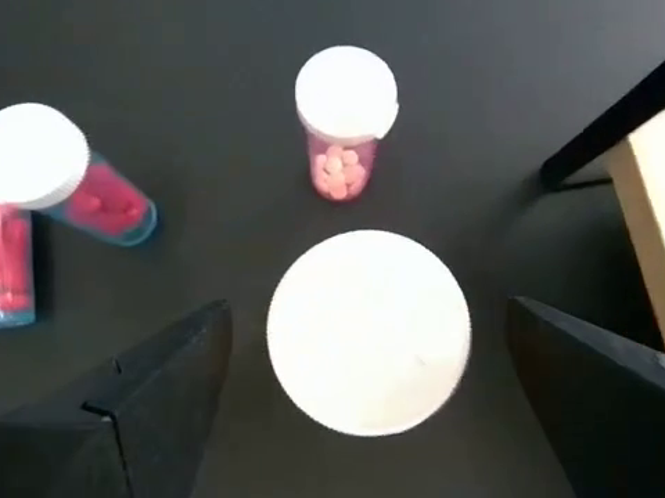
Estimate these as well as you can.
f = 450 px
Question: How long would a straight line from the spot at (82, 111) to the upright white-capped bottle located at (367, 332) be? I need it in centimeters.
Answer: About 15.3 cm.

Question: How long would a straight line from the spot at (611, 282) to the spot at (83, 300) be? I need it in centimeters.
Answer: About 19.6 cm.

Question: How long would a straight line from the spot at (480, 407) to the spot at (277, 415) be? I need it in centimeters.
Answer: About 7.1 cm.

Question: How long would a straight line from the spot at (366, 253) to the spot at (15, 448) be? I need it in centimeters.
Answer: About 7.5 cm.

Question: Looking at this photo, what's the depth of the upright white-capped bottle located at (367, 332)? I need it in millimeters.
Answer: It's about 101 mm away.

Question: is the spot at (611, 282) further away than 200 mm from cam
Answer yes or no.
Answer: no

